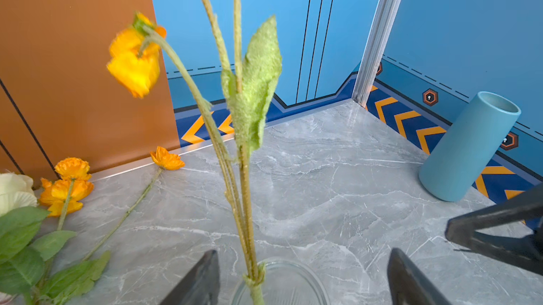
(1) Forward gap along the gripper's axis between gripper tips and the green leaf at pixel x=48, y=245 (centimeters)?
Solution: 15.3cm
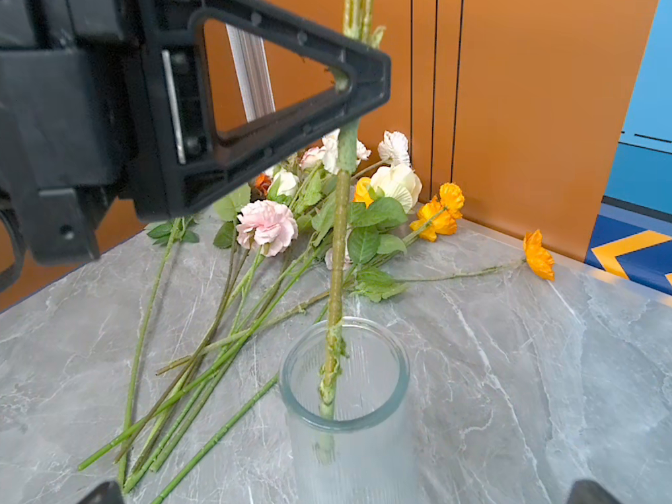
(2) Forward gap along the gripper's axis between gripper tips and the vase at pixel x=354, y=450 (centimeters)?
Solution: 9.0cm
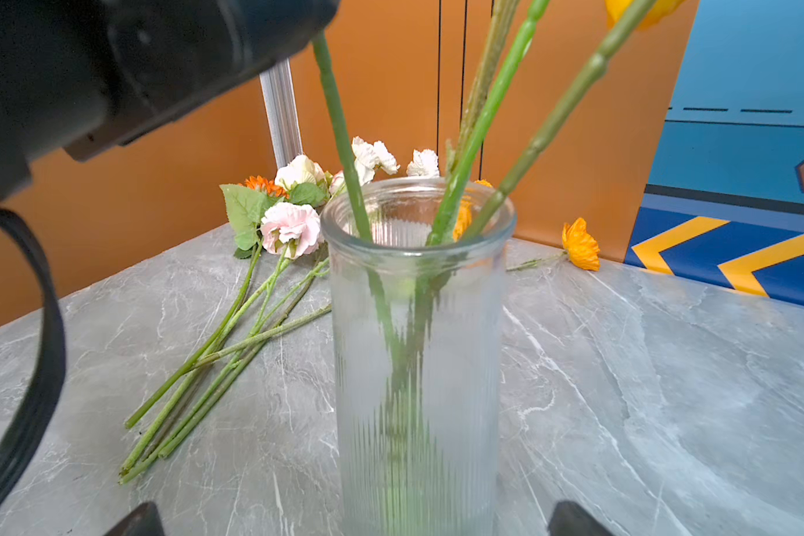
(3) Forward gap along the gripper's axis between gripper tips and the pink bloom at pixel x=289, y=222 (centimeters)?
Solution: 41.1cm
